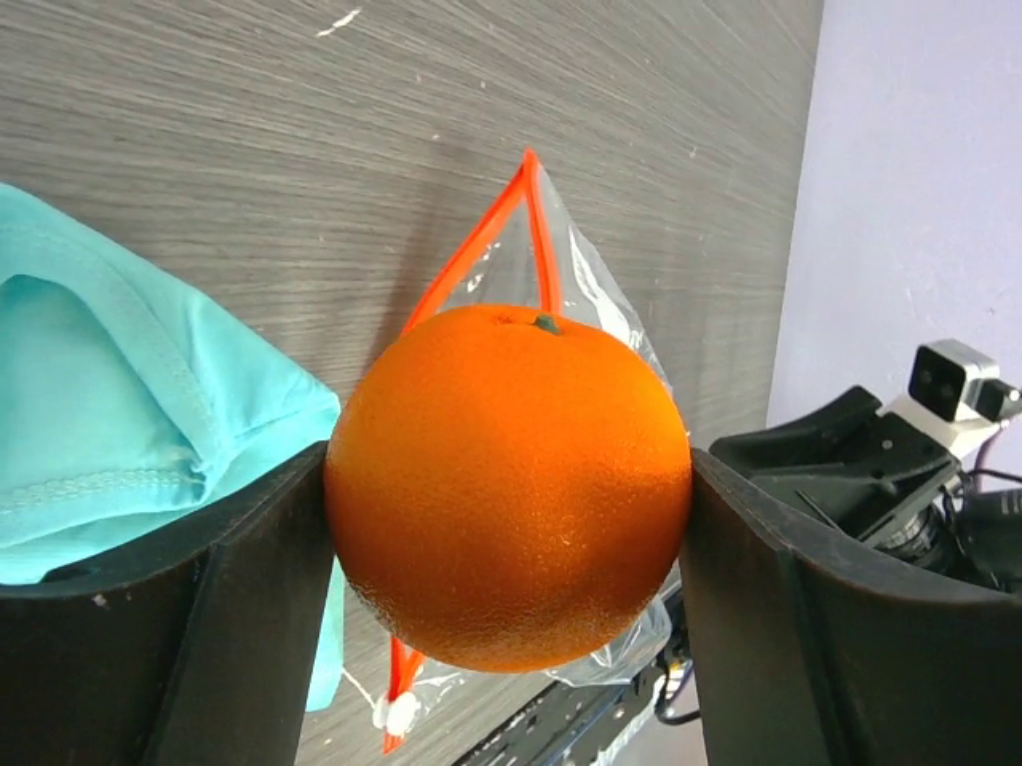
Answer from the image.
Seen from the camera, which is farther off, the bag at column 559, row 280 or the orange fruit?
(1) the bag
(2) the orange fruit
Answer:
(1)
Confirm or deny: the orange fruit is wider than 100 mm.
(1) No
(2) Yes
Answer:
(1)
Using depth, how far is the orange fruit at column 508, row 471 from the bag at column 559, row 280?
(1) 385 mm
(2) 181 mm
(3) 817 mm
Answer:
(2)
